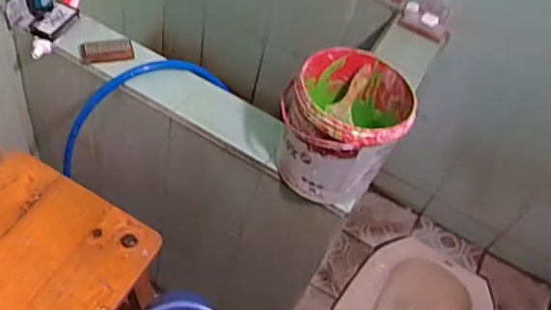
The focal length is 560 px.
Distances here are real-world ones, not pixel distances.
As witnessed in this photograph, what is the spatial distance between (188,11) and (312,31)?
40.7 cm

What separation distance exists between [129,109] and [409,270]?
1.063m

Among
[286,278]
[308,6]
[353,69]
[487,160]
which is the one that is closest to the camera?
[353,69]

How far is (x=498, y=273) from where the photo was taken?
181.3 cm

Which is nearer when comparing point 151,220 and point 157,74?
point 157,74

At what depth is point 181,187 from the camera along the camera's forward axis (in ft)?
4.097

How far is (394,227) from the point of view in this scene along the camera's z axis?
5.900 ft

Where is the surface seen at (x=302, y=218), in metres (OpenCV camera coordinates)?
(0.048, 0.120, 1.081)

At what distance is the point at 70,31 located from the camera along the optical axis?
1129mm

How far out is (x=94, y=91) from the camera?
111.7 centimetres

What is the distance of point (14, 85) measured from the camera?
1214 millimetres

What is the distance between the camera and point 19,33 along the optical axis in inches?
44.96

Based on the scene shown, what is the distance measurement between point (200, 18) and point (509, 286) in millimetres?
1226

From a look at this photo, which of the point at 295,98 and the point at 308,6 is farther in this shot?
the point at 308,6

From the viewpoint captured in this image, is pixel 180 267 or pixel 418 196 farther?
pixel 418 196

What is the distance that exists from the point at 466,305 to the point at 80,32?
1.338 meters

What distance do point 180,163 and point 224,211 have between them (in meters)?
0.147

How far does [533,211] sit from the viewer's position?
1649 millimetres

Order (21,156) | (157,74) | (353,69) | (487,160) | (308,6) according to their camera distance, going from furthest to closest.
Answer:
1. (487,160)
2. (308,6)
3. (157,74)
4. (353,69)
5. (21,156)

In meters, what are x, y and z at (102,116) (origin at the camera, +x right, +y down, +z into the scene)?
(-0.373, -0.084, 1.181)

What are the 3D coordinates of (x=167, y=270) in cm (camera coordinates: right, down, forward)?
(-30.5, 32.6, 156.0)

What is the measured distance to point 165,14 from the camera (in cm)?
175.0

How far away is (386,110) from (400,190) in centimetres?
94.7
